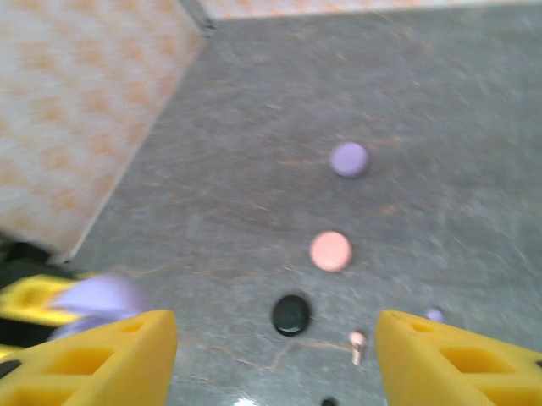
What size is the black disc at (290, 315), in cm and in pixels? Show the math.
Physical size ≈ 4.6 cm
Opposite edges: (290, 295), (290, 336)
Size in the image = 336 - 295 = 41 px
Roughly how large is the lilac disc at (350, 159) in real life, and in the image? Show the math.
Physical size ≈ 5.0 cm
Opposite edges: (330, 159), (367, 159)
Size in the image = 367 - 330 = 37 px
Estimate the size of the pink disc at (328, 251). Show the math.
Physical size ≈ 5.1 cm
Opposite edges: (310, 251), (351, 251)
Size in the image = 351 - 310 = 41 px
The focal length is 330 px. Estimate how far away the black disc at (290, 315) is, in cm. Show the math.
Depth = focal length × physical size / size in the image = 330 × 4.6 / 41 = 37.0 cm
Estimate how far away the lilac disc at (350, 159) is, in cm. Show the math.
Depth = focal length × physical size / size in the image = 330 × 5.0 / 37 = 44.6 cm
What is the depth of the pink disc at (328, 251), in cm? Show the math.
Depth = focal length × physical size / size in the image = 330 × 5.1 / 41 = 41.0 cm
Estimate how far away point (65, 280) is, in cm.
16.7
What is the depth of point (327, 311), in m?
0.393
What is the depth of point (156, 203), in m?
0.613
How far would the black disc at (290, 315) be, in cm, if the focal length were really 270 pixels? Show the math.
Depth = focal length × physical size / size in the image = 270 × 4.6 / 41 = 30.3 cm
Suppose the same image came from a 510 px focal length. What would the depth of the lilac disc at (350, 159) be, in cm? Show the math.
Depth = focal length × physical size / size in the image = 510 × 5.0 / 37 = 68.9 cm
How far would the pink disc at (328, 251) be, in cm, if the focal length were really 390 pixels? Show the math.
Depth = focal length × physical size / size in the image = 390 × 5.1 / 41 = 48.5 cm
